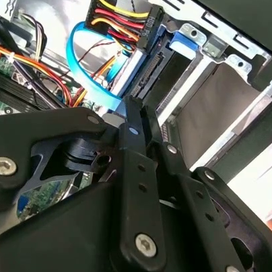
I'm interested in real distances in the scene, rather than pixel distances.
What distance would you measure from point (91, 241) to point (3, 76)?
1.025ft

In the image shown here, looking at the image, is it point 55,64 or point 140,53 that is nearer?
point 140,53

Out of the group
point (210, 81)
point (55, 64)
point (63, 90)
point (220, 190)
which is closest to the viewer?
point (220, 190)

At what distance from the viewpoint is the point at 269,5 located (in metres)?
0.138

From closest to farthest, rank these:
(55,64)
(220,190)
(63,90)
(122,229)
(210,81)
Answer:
(122,229) → (220,190) → (63,90) → (210,81) → (55,64)

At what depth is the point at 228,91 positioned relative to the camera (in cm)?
24.8

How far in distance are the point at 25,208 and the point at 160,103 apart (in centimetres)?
35.5

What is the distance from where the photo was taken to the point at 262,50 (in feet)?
0.502

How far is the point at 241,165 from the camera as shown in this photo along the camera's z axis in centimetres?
19.0

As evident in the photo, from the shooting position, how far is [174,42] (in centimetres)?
16.1

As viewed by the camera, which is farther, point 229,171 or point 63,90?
point 63,90

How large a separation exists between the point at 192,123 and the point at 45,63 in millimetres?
196

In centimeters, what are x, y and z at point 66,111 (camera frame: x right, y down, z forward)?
(-2.8, -1.0, 10.7)

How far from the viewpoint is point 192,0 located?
0.462ft

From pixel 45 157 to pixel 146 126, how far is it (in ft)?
0.199

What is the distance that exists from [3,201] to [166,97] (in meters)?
0.141

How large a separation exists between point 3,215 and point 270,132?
163 millimetres

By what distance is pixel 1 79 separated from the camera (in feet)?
1.057

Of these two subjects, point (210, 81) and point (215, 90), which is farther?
point (210, 81)

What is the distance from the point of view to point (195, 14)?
0.475 ft

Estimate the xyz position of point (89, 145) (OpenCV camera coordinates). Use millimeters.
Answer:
(-19, 4, 110)

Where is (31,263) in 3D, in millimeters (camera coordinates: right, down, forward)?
(-22, 27, 56)

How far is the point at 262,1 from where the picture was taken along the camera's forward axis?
0.450ft
